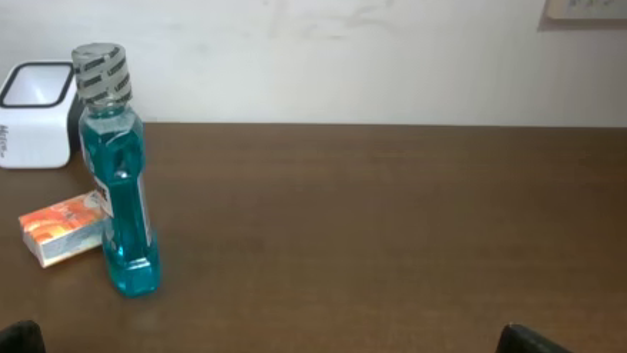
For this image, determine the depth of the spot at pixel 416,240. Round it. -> ~0.41 metres
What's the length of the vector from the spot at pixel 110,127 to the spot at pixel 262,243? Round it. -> ~0.17 metres
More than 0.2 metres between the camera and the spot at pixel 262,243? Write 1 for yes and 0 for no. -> 1
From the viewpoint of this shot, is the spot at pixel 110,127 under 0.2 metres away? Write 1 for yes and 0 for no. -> 0
